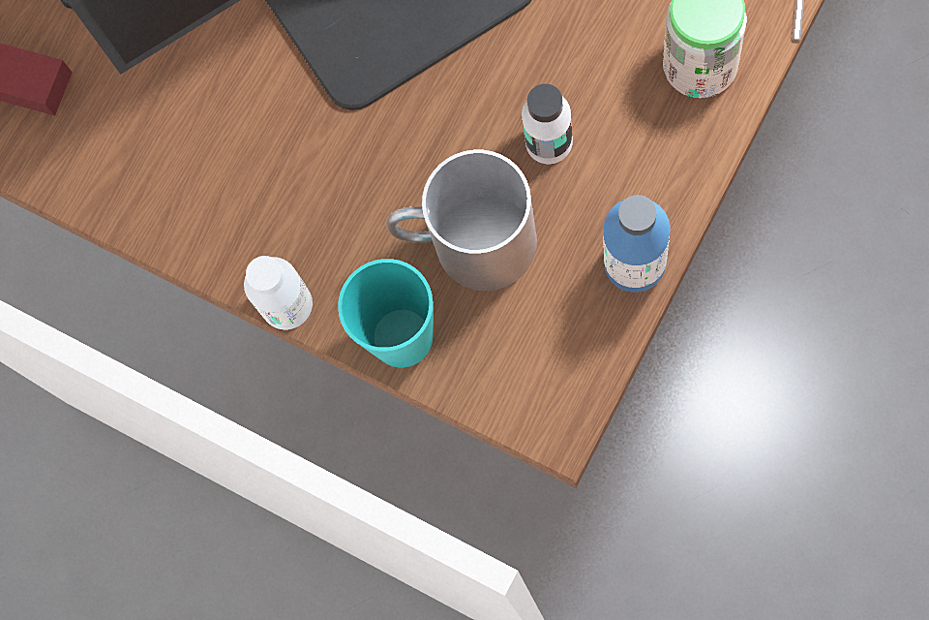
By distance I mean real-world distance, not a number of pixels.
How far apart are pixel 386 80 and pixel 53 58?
0.309 m

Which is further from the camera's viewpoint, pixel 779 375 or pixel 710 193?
pixel 779 375

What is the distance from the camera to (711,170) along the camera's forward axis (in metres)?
1.443

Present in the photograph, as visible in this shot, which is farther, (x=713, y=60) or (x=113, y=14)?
(x=713, y=60)

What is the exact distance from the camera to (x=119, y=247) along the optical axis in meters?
1.472

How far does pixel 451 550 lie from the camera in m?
1.167

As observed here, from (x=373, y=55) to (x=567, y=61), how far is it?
178mm

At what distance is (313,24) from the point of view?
1502 mm

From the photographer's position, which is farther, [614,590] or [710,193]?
[614,590]

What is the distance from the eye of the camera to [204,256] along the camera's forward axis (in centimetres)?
146.3

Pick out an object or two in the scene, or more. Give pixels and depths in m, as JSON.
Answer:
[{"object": "cup", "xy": [388, 311], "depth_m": 1.427}]

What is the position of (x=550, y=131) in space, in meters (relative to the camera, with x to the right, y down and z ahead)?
(0.073, -0.152, 1.386)

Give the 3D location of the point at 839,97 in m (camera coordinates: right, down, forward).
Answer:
(0.518, -0.294, 2.245)

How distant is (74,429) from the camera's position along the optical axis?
2.218 metres

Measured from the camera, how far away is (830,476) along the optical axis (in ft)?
6.932

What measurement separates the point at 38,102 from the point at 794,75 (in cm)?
115.6

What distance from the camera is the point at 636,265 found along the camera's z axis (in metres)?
1.341

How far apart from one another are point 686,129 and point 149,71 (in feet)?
1.641
